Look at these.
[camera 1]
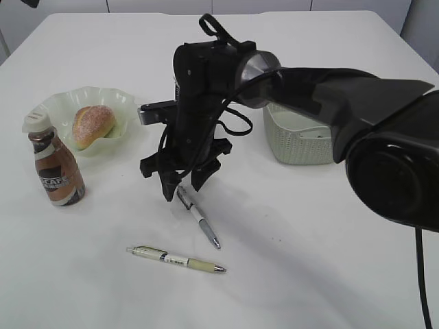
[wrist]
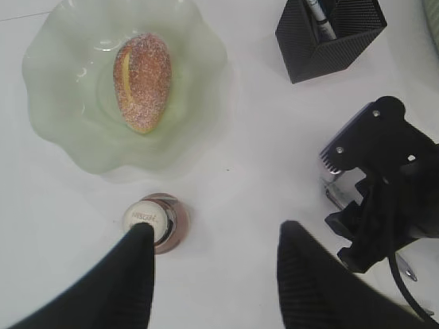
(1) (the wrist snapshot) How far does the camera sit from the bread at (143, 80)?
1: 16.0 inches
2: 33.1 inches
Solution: 1
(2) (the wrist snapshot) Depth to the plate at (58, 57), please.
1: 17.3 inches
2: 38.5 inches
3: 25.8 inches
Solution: 1
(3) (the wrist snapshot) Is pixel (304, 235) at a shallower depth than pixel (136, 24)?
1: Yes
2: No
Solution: 1
